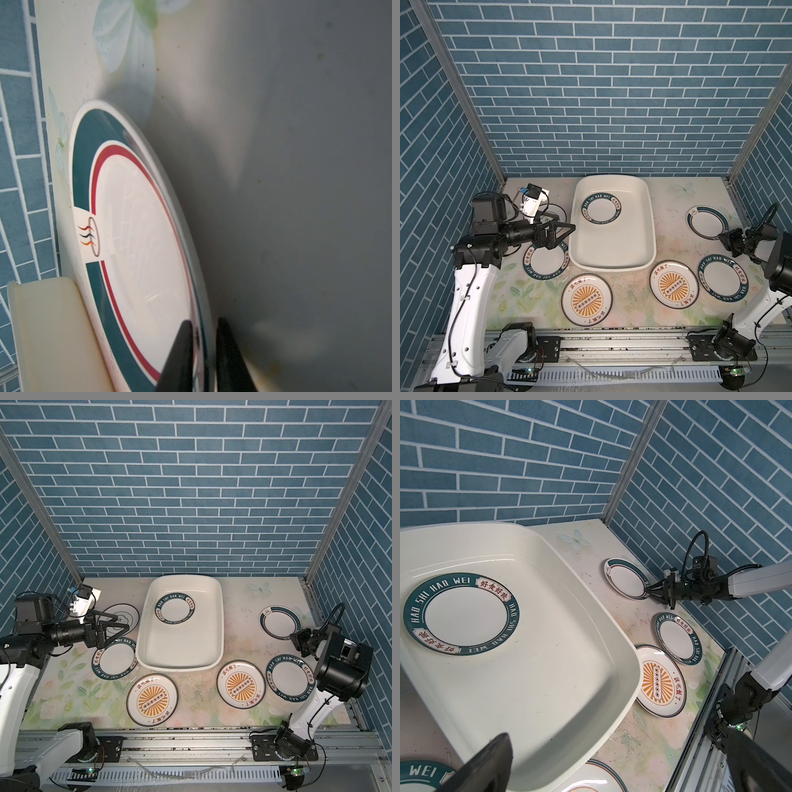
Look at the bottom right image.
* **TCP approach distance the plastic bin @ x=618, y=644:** 13.5 inches
